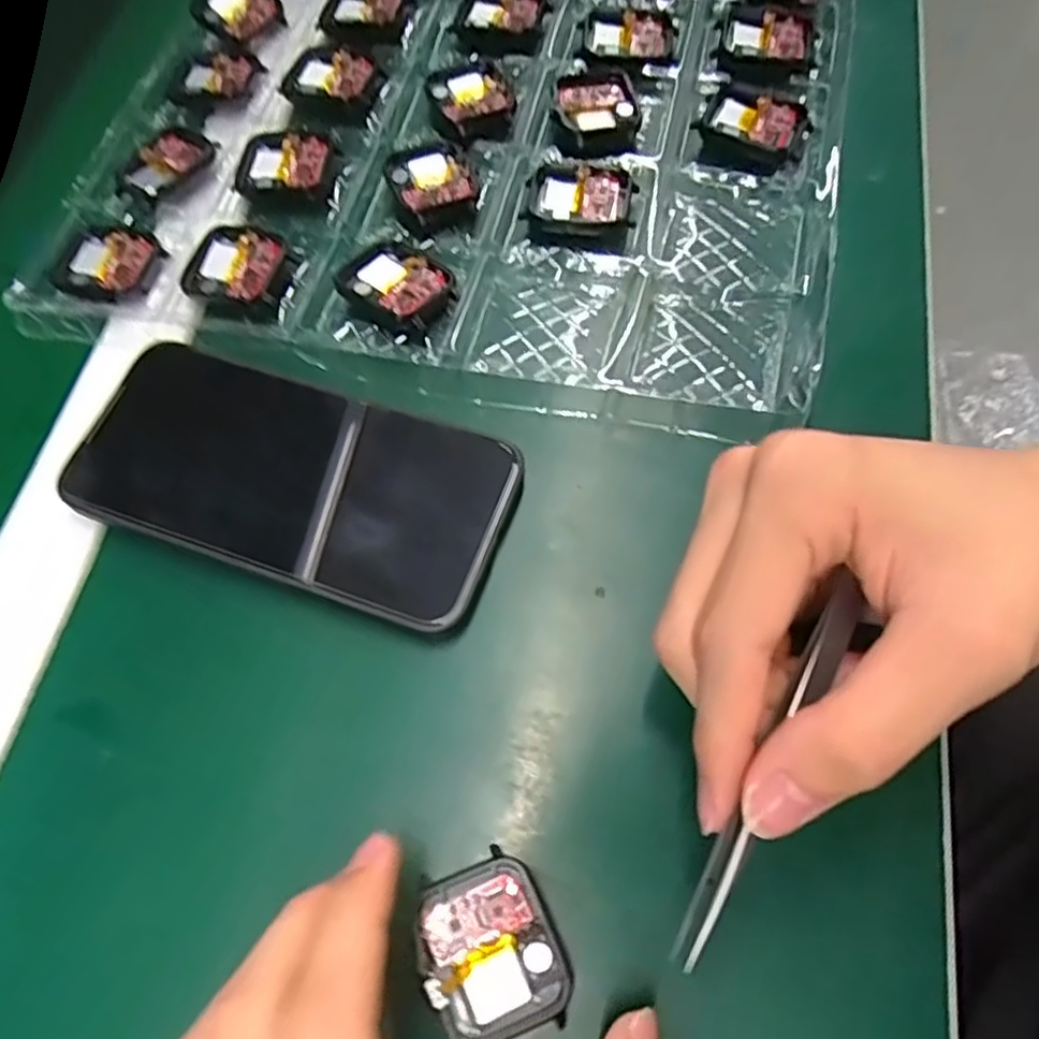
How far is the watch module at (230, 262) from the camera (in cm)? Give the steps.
Edge pixels: (182, 275), (290, 275)
Real size across the view: about 4.6 cm
Size in pixels = 290 - 182 = 108 px
Focal length: about 730 px
Distance = focal length * real size / size in pixels = 730 * 4.6 / 108 = 31.1 cm
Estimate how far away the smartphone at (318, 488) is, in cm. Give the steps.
Edge pixels: (101, 414), (495, 549)
Real size across the view: about 15.4 cm
Size in pixels = sqrt((495 - 101)^2 + (549 - 414)^2) = 416 px
Distance = focal length * real size / size in pixels = 730 * 15.4 / 416 = 27.0 cm
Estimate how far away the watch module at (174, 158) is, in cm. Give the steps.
Edge pixels: (131, 188), (200, 133)
Real size across the view: about 4.2 cm
Size in pixels = sqrt((200 - 131)^2 + (188 - 133)^2) = 88 px
Distance = focal length * real size / size in pixels = 730 * 4.2 / 88 = 34.8 cm
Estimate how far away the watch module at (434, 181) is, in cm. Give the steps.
Edge pixels: (386, 184), (483, 184)
Real size across the view: about 4.3 cm
Size in pixels = 483 - 386 = 97 px
Distance = focal length * real size / size in pixels = 730 * 4.3 / 97 = 32.4 cm
